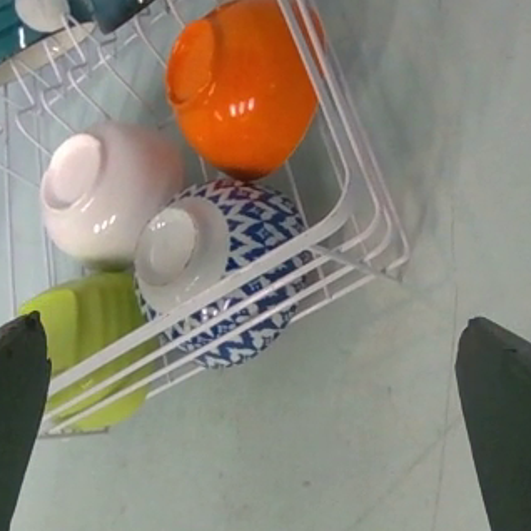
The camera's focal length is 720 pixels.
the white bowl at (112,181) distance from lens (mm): 464
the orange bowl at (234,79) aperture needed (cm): 8.3
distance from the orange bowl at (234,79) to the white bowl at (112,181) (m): 0.113
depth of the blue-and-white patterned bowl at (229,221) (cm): 39.7
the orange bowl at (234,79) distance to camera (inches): 15.9
